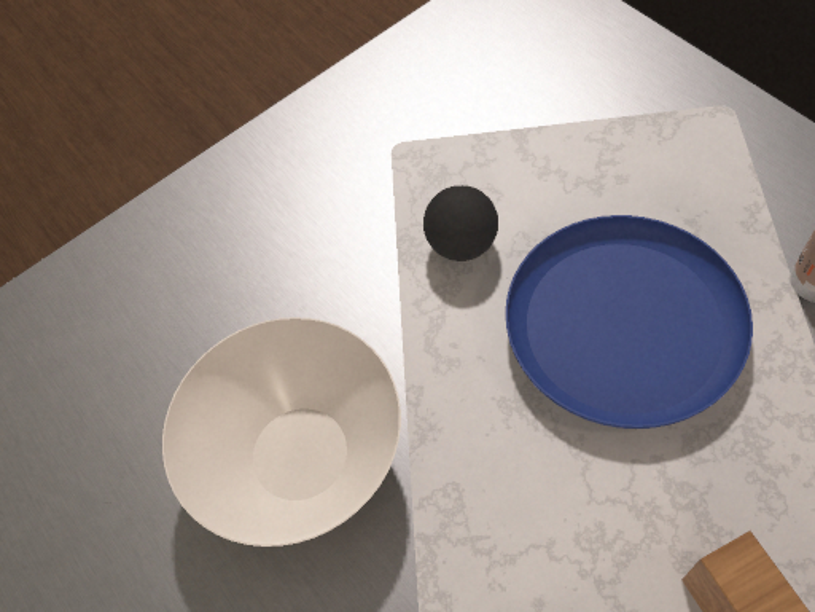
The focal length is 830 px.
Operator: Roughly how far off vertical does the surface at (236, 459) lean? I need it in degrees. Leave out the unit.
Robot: 44
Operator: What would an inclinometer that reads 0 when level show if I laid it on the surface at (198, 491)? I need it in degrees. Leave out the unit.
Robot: 56
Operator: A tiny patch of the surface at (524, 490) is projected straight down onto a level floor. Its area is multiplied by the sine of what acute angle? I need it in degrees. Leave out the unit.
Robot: 90
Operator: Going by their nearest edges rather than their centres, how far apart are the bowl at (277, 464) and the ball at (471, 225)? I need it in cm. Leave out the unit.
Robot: 12.1
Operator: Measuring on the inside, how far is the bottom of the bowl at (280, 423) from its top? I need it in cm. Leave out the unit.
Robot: 6.6
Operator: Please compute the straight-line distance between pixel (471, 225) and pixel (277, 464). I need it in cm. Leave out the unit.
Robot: 25.5
